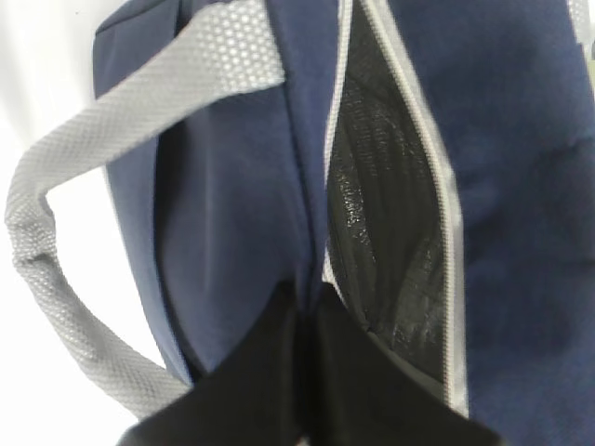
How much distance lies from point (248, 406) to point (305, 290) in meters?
0.048

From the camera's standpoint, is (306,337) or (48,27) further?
(48,27)

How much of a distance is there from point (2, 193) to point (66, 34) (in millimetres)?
104

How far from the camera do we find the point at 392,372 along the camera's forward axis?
3.06 inches

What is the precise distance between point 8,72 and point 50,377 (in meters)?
0.191

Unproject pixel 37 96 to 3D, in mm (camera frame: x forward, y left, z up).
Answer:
(280, 157, 68)

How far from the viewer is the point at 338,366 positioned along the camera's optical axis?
0.257 feet

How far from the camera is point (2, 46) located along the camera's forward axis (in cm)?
27.0

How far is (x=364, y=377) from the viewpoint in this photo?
75 millimetres

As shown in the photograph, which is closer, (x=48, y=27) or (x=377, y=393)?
(x=377, y=393)

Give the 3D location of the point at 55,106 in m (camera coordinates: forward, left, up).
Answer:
(0.283, 0.149, 0.062)

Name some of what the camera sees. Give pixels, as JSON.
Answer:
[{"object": "grey strap handle", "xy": [46, 286]}]

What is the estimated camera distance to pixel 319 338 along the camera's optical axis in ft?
0.303

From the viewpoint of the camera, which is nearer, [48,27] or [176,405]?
[176,405]

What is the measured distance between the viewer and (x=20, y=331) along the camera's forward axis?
290 millimetres

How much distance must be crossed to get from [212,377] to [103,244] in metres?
0.257

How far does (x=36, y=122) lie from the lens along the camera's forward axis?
0.281 metres

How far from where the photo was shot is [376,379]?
0.074 m
